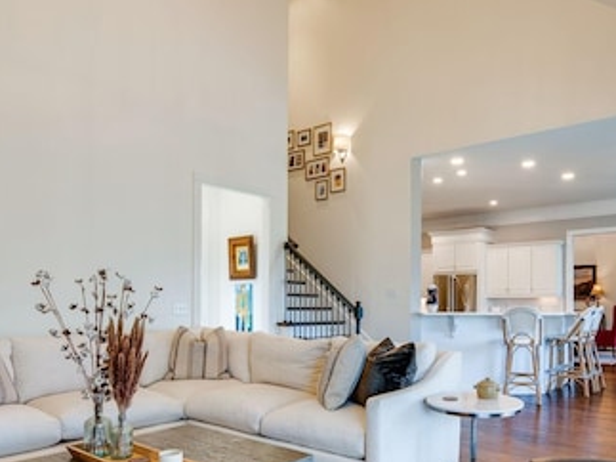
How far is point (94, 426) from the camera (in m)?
2.38
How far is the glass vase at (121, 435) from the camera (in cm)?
231.4
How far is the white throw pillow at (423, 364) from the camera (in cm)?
331.6
